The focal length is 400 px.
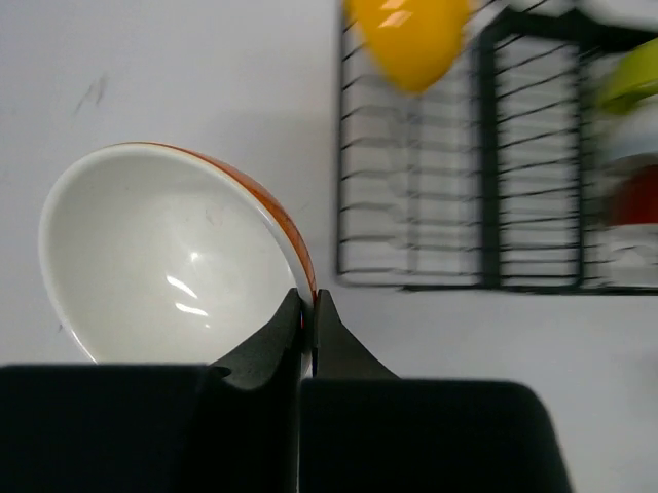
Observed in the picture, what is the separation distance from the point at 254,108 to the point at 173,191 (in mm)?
248

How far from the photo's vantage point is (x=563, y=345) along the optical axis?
0.441 m

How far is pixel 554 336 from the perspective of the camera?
439mm

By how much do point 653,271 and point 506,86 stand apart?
27.4 cm

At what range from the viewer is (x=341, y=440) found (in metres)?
0.030

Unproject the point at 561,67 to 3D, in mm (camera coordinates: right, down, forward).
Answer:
(257, -200, 437)

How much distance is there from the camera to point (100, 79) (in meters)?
0.361

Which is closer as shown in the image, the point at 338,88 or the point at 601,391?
the point at 338,88

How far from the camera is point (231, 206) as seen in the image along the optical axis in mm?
167

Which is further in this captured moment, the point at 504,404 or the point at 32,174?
the point at 32,174

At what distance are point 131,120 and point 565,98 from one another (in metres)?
0.451

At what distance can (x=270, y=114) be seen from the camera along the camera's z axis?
0.388 m

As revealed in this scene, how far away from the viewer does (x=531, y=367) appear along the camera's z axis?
1.423 ft

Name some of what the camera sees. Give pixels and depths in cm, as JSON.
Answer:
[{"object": "bowl", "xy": [170, 257], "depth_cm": 18.2}]

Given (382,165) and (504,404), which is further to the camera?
(382,165)

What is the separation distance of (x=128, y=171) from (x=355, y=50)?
1.032 feet

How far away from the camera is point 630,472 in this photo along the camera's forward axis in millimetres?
453

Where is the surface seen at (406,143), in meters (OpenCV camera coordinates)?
(0.081, -0.109, 0.412)
